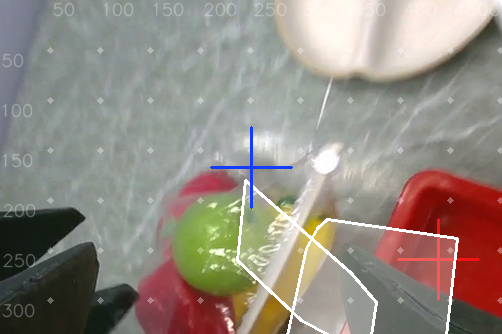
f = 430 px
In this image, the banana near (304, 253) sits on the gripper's right.
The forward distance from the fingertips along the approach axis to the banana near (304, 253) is 0.096 m.
